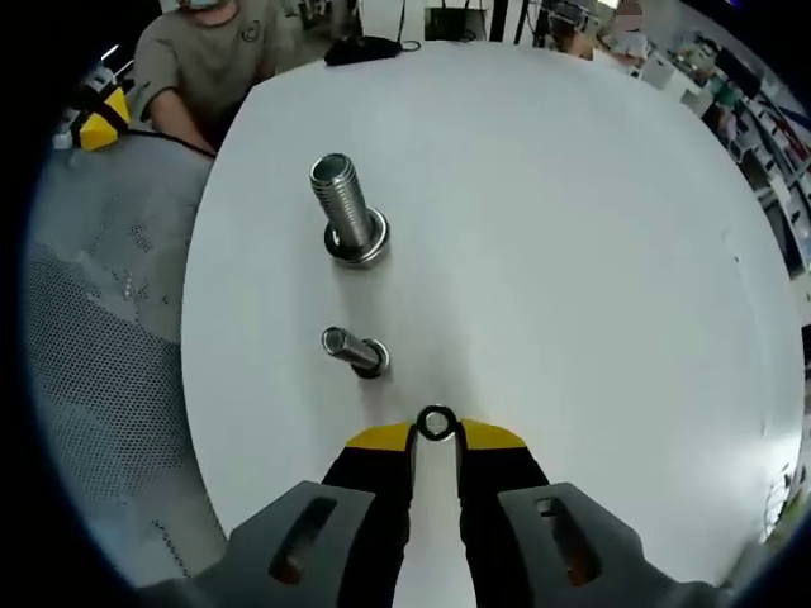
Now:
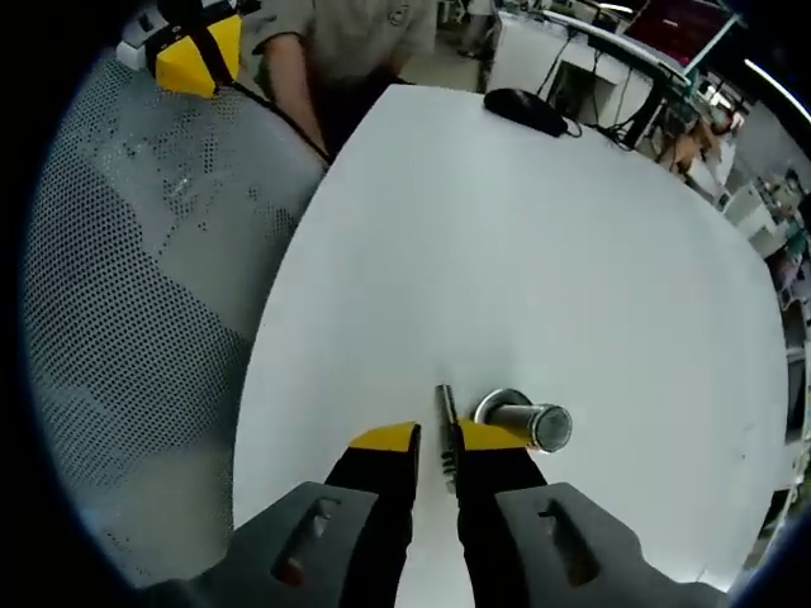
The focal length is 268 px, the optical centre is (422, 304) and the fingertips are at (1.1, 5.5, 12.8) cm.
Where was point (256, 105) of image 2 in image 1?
[149, 139]
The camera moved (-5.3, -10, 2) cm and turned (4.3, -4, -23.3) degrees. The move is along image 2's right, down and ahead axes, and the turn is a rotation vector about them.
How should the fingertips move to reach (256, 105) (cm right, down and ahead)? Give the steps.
In image 1: (149, 139)
Lens distortion: too large to triangulate
Depth ≈ 13.4 cm
Right of the camera ≈ -12.9 cm
Down from the camera ≈ -15.5 cm
From the fingertips = (right, down, depth) − fingertips = (-12.9, -15.5, 13.4) − (1.1, 5.5, 12.8) = (-14.0, -21.0, 0.6) cm
Is that point where the fingertips would close? no
